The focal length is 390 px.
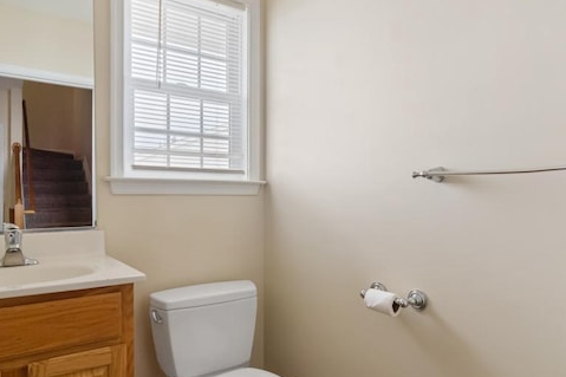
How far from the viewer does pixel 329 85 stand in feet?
5.66

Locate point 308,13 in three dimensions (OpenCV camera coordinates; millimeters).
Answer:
(117, -808, 1838)

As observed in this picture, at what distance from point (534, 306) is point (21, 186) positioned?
1819mm

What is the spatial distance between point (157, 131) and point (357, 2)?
1.03 metres

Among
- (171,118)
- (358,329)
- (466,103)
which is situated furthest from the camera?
(171,118)

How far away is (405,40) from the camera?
1430 millimetres

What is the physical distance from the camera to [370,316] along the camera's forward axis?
60.4 inches

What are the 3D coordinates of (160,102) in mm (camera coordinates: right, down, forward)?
(-588, -410, 1836)

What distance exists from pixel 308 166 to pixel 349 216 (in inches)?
13.3

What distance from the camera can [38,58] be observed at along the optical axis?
155 centimetres

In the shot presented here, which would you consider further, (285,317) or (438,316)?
(285,317)

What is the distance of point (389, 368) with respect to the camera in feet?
4.79

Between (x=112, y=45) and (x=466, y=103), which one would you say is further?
(x=112, y=45)

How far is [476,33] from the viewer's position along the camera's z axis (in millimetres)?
1239

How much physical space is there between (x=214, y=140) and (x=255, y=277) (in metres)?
0.76

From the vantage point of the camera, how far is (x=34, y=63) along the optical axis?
5.05 feet

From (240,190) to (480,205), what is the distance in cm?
115

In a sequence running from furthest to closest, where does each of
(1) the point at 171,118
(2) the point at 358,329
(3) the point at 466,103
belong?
1. (1) the point at 171,118
2. (2) the point at 358,329
3. (3) the point at 466,103

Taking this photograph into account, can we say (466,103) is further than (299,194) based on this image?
No

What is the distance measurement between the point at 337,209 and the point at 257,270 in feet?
2.15

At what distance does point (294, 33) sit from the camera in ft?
6.29

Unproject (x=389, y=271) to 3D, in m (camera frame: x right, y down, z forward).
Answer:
(0.39, 0.31, 1.47)

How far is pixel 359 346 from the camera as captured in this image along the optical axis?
62.0 inches
